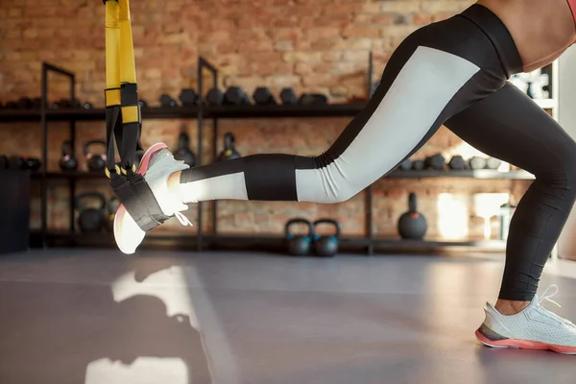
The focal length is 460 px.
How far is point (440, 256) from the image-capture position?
3.54 metres

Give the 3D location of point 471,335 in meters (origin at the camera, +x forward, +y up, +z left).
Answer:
(1.41, -0.44, -0.56)

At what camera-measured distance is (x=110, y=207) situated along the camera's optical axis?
12.5ft

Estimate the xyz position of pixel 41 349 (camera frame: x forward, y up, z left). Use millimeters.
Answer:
(1252, -428, 668)

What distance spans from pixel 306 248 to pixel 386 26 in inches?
82.5

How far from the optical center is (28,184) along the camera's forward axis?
11.8 feet

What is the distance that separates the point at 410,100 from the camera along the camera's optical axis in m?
1.02

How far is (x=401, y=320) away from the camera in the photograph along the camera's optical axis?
159cm

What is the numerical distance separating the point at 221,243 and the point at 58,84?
2.17 meters

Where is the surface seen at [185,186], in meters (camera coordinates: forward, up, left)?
(1.14, 0.01, 0.25)

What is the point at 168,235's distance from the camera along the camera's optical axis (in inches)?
146

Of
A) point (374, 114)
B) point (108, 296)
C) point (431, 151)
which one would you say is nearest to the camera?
point (374, 114)

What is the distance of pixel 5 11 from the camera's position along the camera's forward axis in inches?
175

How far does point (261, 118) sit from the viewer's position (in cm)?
410

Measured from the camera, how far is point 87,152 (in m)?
4.12

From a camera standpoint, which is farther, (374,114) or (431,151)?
(431,151)

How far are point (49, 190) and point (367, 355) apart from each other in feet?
13.0

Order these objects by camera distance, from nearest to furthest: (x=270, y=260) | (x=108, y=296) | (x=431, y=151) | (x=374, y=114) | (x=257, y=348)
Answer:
(x=374, y=114) → (x=257, y=348) → (x=108, y=296) → (x=270, y=260) → (x=431, y=151)

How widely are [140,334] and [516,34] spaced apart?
1294mm

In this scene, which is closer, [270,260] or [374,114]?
[374,114]

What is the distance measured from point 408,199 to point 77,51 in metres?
3.34

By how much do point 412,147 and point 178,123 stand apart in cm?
343
